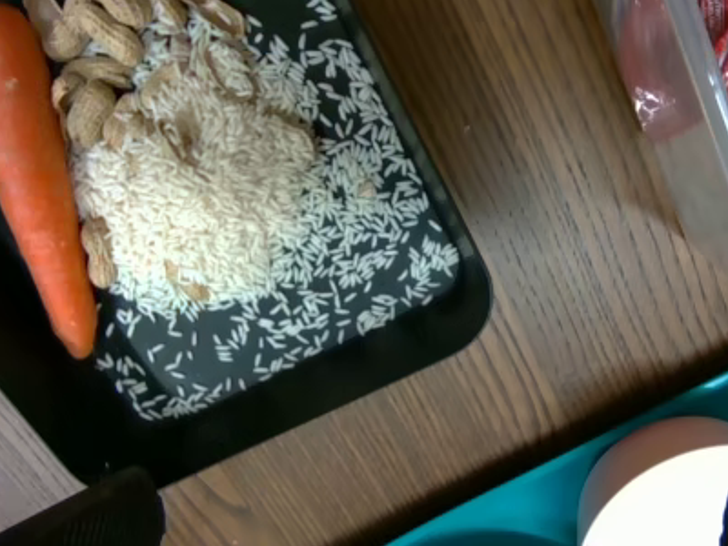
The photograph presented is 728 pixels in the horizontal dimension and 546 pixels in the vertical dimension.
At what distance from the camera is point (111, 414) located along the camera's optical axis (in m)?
0.28

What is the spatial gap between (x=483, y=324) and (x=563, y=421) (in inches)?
2.98

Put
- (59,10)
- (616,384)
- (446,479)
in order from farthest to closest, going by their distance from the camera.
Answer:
(446,479) → (616,384) → (59,10)

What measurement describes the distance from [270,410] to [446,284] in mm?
96

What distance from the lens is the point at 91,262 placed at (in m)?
0.26

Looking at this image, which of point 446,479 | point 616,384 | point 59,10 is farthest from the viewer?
point 446,479

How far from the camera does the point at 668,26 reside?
142 mm

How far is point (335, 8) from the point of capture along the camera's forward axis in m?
0.23

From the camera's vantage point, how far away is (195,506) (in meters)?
0.30

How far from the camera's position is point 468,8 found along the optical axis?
0.23 meters

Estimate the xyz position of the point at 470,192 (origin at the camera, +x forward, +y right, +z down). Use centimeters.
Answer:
(24.6, 4.5, -3.4)

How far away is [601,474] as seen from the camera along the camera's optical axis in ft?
0.82

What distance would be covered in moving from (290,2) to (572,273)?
0.16 metres

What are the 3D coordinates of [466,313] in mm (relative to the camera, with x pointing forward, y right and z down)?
(248, 44, 17)

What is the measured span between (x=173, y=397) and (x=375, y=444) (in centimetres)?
9.6

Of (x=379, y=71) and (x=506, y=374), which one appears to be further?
(x=506, y=374)

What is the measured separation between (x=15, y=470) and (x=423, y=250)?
22.7 centimetres

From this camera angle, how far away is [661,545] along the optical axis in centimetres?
27.8

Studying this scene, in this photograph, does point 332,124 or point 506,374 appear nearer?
point 332,124

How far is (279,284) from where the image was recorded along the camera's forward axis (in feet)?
0.85

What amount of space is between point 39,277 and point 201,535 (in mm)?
152

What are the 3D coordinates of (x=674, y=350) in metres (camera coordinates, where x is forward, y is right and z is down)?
(0.257, 0.144, 0.036)

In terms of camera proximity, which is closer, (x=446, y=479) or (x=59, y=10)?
(x=59, y=10)
